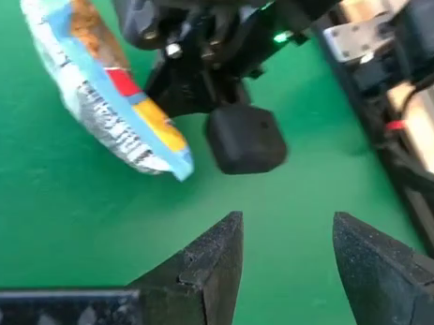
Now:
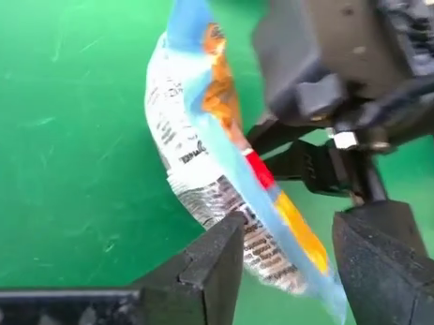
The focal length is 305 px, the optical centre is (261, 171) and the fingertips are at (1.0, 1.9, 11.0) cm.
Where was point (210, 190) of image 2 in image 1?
[81, 94]
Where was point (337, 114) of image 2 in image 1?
[166, 33]
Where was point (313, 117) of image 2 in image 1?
[146, 36]
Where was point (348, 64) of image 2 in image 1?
out of view
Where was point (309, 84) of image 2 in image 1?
[138, 11]
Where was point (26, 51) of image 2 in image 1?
out of view
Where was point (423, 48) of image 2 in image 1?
out of view
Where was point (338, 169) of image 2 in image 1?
[211, 91]
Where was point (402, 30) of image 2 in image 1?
out of view
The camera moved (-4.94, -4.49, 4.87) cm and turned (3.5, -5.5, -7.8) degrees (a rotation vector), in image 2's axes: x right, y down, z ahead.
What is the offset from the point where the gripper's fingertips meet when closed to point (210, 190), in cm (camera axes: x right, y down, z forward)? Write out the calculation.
In image 1: (81, 94)
Lens distortion: small
With the camera's turn undone = (81, 94) rotated by (-3.5, 5.5, 7.8) degrees = (131, 96)
Parallax in y = 96 - 190 = -94 px
Pixels from centre = 96 - 171 = -75 px
Depth = (focal length * move down - pixels from centre * move ahead) / parallax = (305 * (-4.49) - (-75) * 4.87) / (-94) = (-1369.45 - (-365.25)) / (-94) = -1004.2 / (-94) = 10.7 cm
Right of the camera = (x - centre x) * depth / focal length = (210 - 261) * 10.7 / 305 = -1.8 cm
Down from the camera = (y - centre y) * depth / focal length = (190 - 171) * 10.7 / 305 = 0.7 cm
From the fingertips = (right, down, depth) - fingertips = (-1.8, 0.7, 10.7) - (1.0, 1.9, 11.0) = (-2.8, -1.2, -0.3) cm
Would closing now pinch that exact spot? maybe
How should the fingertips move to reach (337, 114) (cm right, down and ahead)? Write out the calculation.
In image 1: (166, 33)
Lens distortion: small
With the camera's turn undone = (166, 33) rotated by (-3.5, 5.5, 7.8) degrees = (216, 48)
Parallax in x = 216 - 337 = -121 px
Pixels from centre = 216 - 261 = -45 px
Depth = (focal length * move right - pixels from centre * move ahead) / parallax = (305 * (-4.94) - (-45) * 4.87) / (-121) = (-1506.7 - (-219.15)) / (-121) = -1287.55 / (-121) = 10.6 cm
Right of the camera = (x - centre x) * depth / focal length = (337 - 261) * 10.6 / 305 = 2.6 cm
Down from the camera = (y - centre y) * depth / focal length = (114 - 171) * 10.6 / 305 = -2.0 cm
From the fingertips = (right, down, depth) - fingertips = (2.6, -2.0, 10.6) - (1.0, 1.9, 11.0) = (1.6, -3.9, -0.4) cm
Would closing now pinch that exact spot? no
